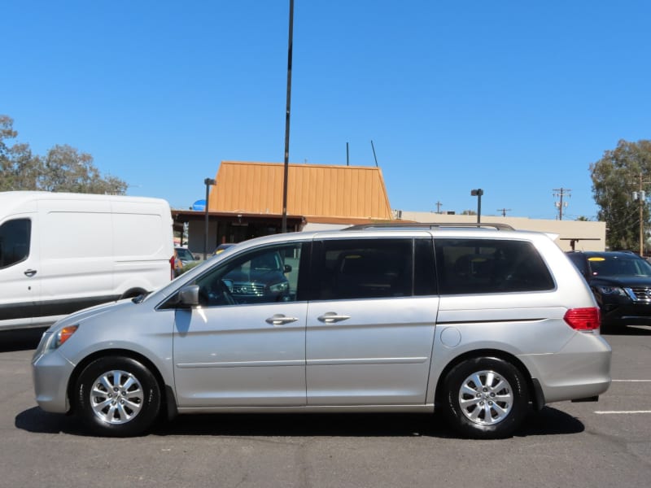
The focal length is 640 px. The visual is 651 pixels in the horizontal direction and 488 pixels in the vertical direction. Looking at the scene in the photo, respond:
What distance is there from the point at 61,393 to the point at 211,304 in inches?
58.3

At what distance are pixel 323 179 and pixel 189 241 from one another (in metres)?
8.39

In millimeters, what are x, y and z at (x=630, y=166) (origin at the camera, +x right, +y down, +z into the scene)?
(31889, -8132, 67375)

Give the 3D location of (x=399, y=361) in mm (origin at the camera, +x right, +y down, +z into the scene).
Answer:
(622, 993, 5438)

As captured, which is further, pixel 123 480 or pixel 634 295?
pixel 634 295

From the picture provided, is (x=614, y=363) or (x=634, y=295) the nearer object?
(x=614, y=363)

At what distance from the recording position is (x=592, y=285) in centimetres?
1331

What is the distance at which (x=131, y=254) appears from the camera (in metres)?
11.0

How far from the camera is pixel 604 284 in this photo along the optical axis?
13062mm

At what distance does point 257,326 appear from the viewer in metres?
5.44

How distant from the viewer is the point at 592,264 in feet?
46.0

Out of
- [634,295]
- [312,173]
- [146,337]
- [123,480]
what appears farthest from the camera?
[312,173]

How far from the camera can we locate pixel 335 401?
215 inches

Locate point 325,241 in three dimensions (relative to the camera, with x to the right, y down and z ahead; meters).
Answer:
(0.00, -0.03, 5.75)

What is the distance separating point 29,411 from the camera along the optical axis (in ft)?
21.2

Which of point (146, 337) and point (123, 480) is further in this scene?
point (146, 337)

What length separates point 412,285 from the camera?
562 cm

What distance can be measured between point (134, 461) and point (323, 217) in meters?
30.8

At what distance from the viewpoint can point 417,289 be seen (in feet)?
18.4

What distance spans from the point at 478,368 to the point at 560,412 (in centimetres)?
170

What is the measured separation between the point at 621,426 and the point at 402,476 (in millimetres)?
2604

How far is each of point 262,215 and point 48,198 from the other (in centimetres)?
2325

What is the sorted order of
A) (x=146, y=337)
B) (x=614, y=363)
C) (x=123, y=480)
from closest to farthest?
(x=123, y=480)
(x=146, y=337)
(x=614, y=363)
